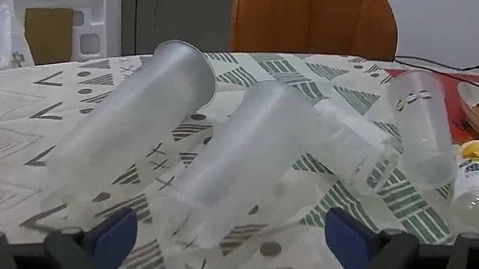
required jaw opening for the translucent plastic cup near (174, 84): 0.062 metres
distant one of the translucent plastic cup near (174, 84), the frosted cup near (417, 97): The frosted cup
